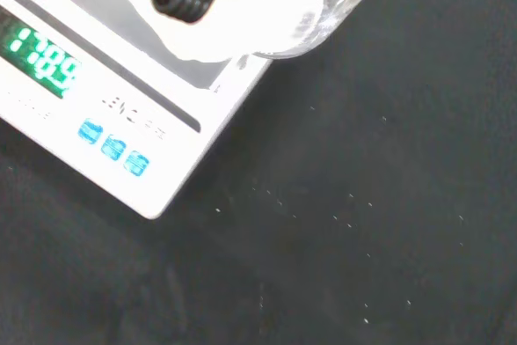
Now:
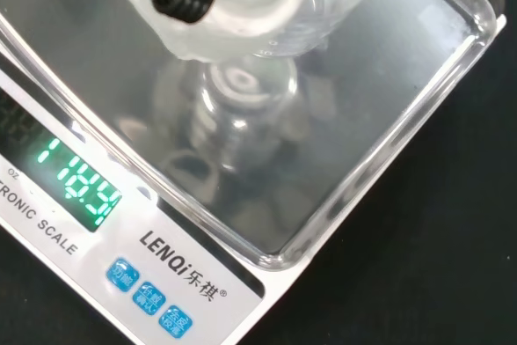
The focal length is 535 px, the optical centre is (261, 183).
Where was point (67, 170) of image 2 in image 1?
[36, 54]
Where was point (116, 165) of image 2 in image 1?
[75, 43]
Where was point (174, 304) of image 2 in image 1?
[134, 149]
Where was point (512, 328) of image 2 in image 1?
[391, 166]
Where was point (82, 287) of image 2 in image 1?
[58, 146]
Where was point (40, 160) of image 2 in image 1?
[12, 49]
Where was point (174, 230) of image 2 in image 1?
[127, 88]
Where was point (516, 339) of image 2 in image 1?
[395, 173]
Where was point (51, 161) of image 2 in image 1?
[23, 49]
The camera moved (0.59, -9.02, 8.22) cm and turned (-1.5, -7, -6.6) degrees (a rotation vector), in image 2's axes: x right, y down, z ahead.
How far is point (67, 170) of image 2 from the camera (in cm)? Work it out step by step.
In image 1: (36, 54)
Lens distortion: small
Without the rotation = (36, 54) rotated by (1.5, 7, 6.6) degrees = (124, 24)
Parallax in y = 24 − 170 = -146 px
Pixels from centre = 24 − 183 = -159 px
Depth = (focal length × move down − pixels from centre × move ahead) ÷ parallax = (535 × (-9.02) − (-159) × 8.22) ÷ (-146) = (-4825.7 − (-1306.98)) ÷ (-146) = -3518.72 ÷ (-146) = 24.1 cm
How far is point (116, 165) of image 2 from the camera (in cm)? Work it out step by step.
In image 1: (75, 43)
Lens distortion: small
Without the rotation = (75, 43) rotated by (1.5, 7, 6.6) degrees = (162, 16)
Parallax in y = 16 − 165 = -149 px
Pixels from centre = 16 − 183 = -167 px
Depth = (focal length × move down − pixels from centre × move ahead) ÷ parallax = (535 × (-9.02) − (-167) × 8.22) ÷ (-149) = (-4825.7 − (-1372.74)) ÷ (-149) = -3452.96 ÷ (-149) = 23.2 cm
